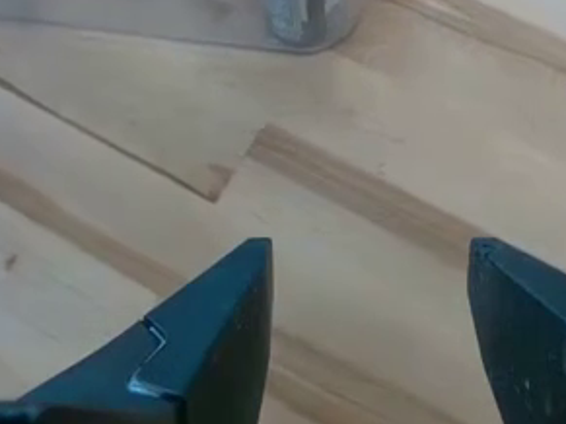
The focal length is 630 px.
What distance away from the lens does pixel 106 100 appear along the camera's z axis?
29.2cm

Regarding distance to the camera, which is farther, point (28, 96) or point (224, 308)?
point (28, 96)

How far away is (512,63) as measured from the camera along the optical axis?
281mm

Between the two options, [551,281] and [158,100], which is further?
[158,100]

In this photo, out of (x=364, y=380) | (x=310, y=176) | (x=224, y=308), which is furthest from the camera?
(x=310, y=176)

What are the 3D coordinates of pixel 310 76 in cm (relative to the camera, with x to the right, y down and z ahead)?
(1.3, -6.2, 28.7)

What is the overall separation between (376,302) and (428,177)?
5.8 centimetres

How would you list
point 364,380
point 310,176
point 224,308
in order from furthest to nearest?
1. point 310,176
2. point 364,380
3. point 224,308

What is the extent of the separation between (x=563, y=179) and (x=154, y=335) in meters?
0.237

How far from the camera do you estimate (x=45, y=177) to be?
28.6 centimetres

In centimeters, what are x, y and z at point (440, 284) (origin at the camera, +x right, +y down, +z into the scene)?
(6.5, 3.0, 26.0)

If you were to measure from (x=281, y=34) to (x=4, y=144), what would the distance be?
134 mm

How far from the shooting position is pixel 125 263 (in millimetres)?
274

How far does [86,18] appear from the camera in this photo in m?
0.304

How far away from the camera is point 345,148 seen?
0.911 feet

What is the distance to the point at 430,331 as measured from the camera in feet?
0.841

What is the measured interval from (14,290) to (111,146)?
0.237 ft

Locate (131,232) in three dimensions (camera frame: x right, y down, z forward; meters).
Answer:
(-0.064, 0.008, 0.277)

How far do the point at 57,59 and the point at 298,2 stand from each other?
0.122m

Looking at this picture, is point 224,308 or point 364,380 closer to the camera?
point 224,308

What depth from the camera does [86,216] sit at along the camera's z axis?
28.0cm

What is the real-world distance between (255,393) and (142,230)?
0.628ft

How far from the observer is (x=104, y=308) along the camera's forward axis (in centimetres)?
27.0
